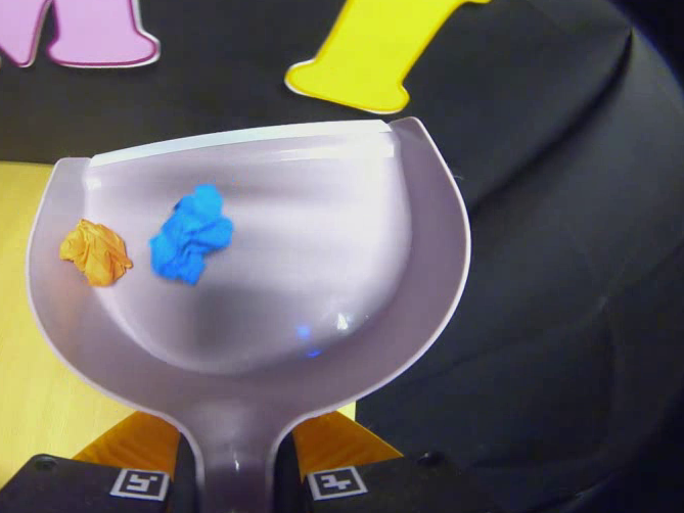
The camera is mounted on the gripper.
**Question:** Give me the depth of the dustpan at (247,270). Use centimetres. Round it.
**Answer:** 14

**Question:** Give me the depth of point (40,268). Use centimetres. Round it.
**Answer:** 10

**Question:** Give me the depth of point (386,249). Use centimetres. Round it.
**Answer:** 16

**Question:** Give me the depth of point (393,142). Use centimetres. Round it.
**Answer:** 17

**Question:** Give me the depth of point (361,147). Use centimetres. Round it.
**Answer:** 16

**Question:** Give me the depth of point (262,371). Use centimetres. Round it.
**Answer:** 13

